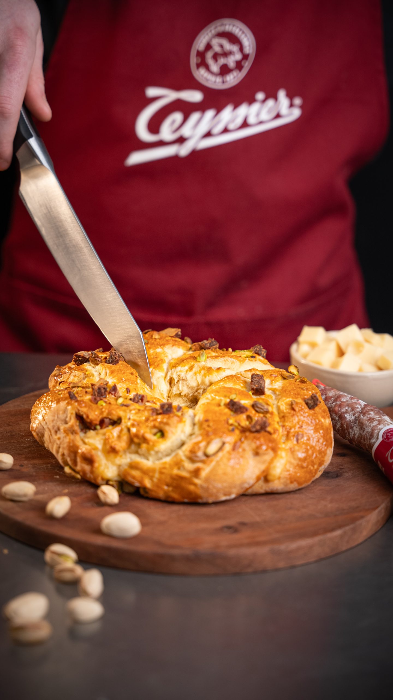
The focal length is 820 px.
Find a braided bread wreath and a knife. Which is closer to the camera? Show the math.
Braided bread wreath: pixel (186, 420), depth ≈ 55.0 cm
Knife: pixel (75, 247), depth ≈ 61.8 cm
Depths: 55.0 < 61.8
Closer to the camera: braided bread wreath
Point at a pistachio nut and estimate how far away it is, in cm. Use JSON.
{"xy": [31, 631], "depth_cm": 44.2}
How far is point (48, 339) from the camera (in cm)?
89.1
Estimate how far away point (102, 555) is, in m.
0.493
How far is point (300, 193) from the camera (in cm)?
87.6
